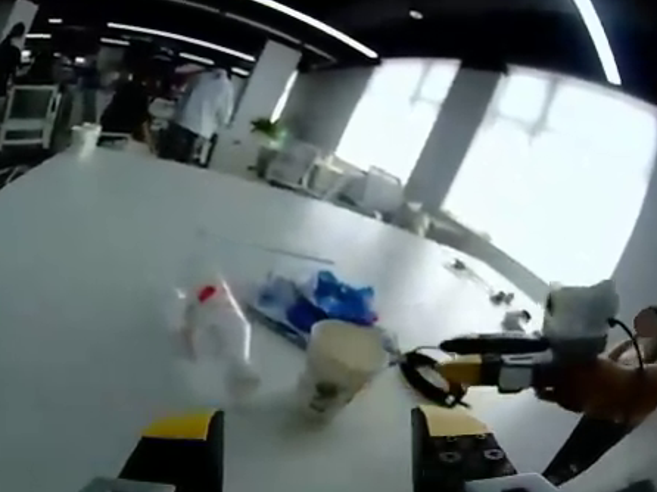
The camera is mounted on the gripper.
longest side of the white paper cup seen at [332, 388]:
0.09 m
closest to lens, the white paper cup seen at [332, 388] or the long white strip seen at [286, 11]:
The white paper cup
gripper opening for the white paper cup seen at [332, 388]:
0.06 m
